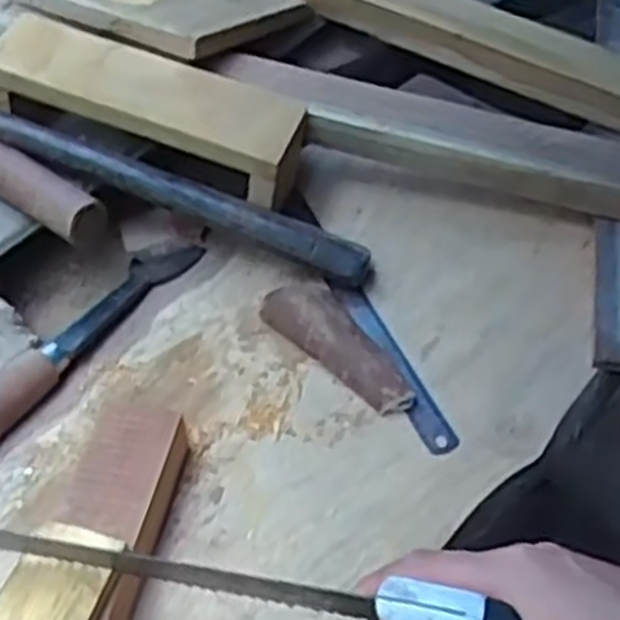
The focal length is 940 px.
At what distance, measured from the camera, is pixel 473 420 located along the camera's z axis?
0.54 metres

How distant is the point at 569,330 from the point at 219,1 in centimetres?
35.1

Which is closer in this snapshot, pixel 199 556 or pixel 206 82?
pixel 199 556

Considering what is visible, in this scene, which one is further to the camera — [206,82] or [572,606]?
[206,82]

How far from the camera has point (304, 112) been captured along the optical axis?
628 millimetres

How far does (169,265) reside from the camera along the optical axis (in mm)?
643

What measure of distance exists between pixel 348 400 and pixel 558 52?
0.30 meters

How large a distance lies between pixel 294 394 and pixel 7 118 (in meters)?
0.26

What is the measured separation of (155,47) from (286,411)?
10.51 inches

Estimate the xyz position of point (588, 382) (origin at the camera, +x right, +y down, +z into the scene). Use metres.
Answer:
(0.164, 0.043, 0.557)

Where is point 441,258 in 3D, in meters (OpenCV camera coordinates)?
(0.087, -0.034, 0.626)

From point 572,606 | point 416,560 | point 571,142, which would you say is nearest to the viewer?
point 572,606

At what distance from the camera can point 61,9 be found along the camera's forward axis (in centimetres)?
66.6

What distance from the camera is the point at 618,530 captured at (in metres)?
1.17

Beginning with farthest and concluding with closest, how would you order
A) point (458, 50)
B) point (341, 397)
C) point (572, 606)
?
1. point (458, 50)
2. point (341, 397)
3. point (572, 606)

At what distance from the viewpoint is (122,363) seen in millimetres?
583

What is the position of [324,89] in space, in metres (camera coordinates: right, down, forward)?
(0.010, -0.150, 0.643)

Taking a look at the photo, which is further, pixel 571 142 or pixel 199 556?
pixel 571 142

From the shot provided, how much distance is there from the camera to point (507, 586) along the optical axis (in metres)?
0.37

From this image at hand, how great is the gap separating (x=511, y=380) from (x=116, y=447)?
0.23 m

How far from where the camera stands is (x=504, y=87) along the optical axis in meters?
0.69

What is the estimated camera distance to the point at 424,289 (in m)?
0.61

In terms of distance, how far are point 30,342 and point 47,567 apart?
0.601 feet
